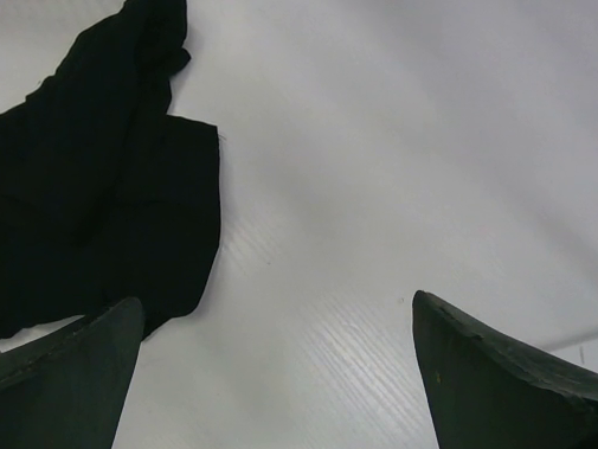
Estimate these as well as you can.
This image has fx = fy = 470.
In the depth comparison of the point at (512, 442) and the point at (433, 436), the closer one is the point at (512, 442).
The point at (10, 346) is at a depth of 31cm.
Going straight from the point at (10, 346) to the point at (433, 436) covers 30cm.
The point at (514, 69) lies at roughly 40cm from the camera.
